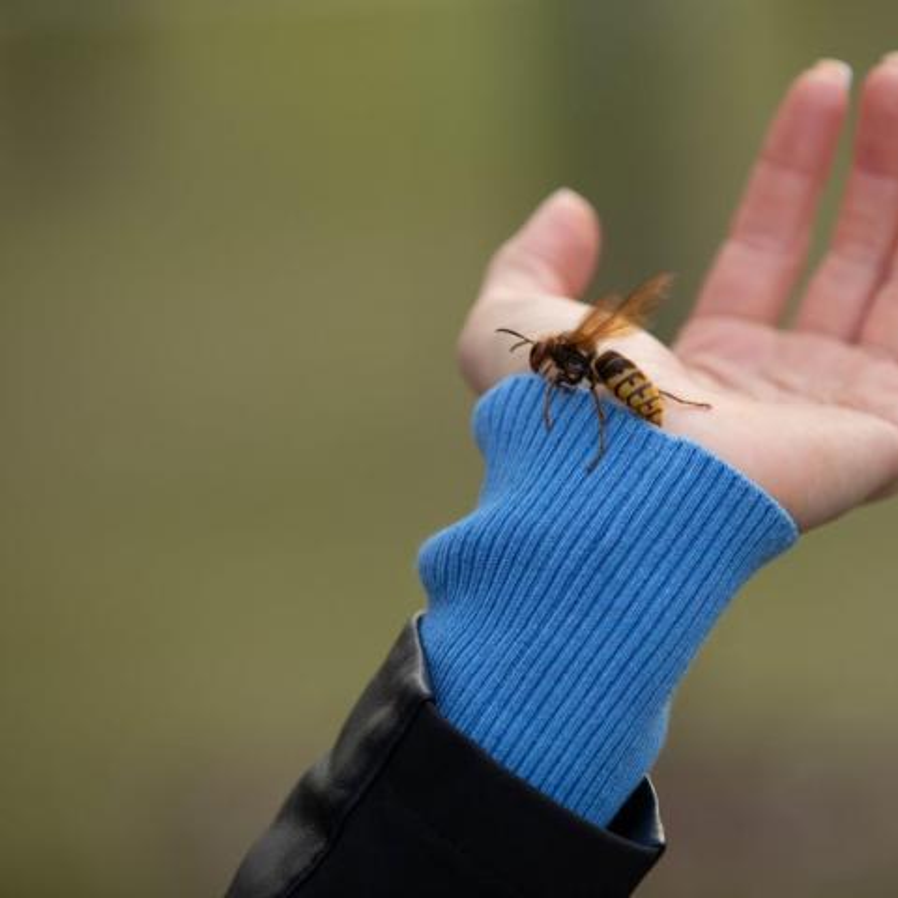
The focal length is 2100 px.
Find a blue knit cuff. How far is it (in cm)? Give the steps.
Position in the image: (584, 588)
Endpoints: (528, 779), (633, 416)
Span in the image = sqrt((633 - 528)^2 + (779 - 416)^2) = 378 px
True span: about 9.0 cm
Distance = focal length * true span / span in the image = 2100 * 9.0 / 378 = 50.0 cm
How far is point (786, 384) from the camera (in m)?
0.594
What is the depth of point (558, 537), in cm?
50.0
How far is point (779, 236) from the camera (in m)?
0.624
